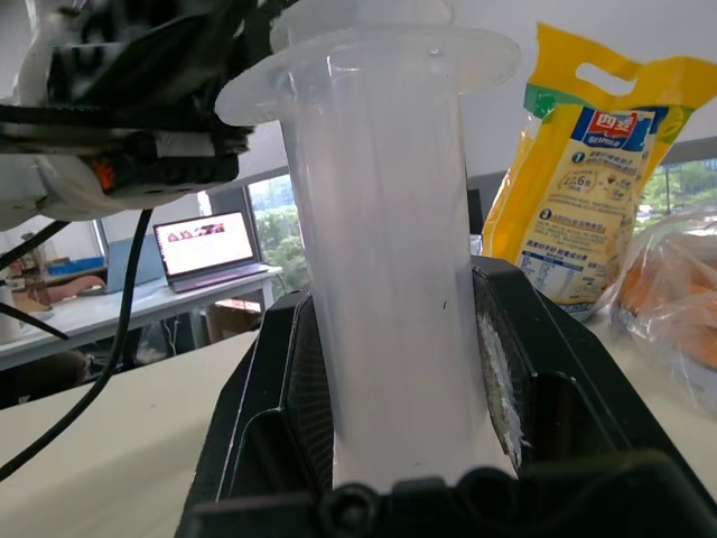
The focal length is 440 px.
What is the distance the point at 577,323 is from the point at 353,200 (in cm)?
4.1

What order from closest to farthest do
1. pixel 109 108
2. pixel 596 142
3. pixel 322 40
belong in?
pixel 322 40, pixel 109 108, pixel 596 142

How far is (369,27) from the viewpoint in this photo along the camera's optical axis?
7.1 cm

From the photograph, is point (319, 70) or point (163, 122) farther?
point (163, 122)

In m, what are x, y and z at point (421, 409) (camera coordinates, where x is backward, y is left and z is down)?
(-0.084, -0.013, 0.027)

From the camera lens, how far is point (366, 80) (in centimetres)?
7.3

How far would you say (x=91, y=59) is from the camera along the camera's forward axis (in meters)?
0.112

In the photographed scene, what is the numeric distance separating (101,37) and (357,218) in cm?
9.3

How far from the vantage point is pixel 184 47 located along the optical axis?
11.4 cm

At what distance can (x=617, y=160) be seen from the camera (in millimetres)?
354

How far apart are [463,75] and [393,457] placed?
0.074 meters

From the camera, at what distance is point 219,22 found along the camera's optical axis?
114 mm

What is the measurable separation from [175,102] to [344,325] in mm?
86

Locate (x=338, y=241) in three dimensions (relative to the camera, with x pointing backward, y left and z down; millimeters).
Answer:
(-80, 3, -5)

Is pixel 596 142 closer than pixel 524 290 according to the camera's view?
No

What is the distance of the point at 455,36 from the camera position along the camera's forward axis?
0.074 meters

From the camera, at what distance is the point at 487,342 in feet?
0.259

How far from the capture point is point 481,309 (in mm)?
83

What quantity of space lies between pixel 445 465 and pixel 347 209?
54 millimetres

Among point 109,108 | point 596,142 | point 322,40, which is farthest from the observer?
point 596,142

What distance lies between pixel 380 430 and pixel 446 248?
0.122 feet

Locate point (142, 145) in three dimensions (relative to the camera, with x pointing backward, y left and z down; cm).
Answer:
(-12.4, 5.9, -3.5)

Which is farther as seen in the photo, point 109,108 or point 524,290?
point 109,108
